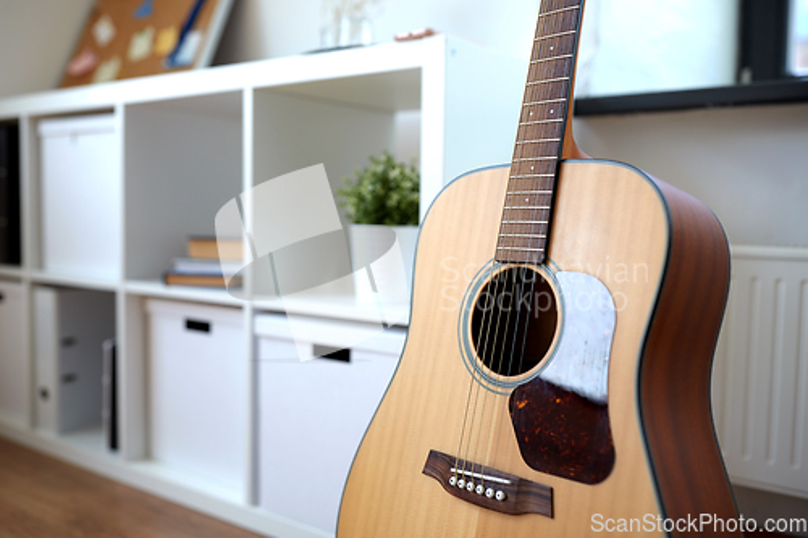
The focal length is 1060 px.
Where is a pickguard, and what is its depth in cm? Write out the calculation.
Position in the image: (571, 390)
Endpoints: (558, 475), (589, 275)
Apparent size = √((589 - 558)² + (475 - 275)²) = 202 px
Physical size ≈ 19.4 cm
Distance from the camera = focal length × physical size / apparent size = 1060 × 19.4 / 202 = 101.8 cm
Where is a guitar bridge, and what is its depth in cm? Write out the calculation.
Position in the image: (488, 487)
Endpoints: (424, 464), (551, 508)
Apparent size = √((551 - 424)² + (508 - 464)²) = 134 px
Physical size ≈ 13.3 cm
Distance from the camera = focal length × physical size / apparent size = 1060 × 13.3 / 134 = 105.2 cm
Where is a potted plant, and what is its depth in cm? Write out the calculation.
Position in the image: (382, 223)
Endpoints: (385, 152), (387, 296)
Apparent size = √((387 - 385)² + (296 - 152)²) = 144 px
Physical size ≈ 19.6 cm
Distance from the camera = focal length × physical size / apparent size = 1060 × 19.6 / 144 = 144.3 cm
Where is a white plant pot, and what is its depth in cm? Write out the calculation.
Position in the image: (383, 262)
Endpoints: (383, 226), (383, 301)
Apparent size = 301 - 226 = 75 px
Physical size ≈ 9.9 cm
Distance from the camera = focal length × physical size / apparent size = 1060 × 9.9 / 75 = 139.9 cm
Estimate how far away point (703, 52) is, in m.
1.566
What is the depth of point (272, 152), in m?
1.525
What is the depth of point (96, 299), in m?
1.962
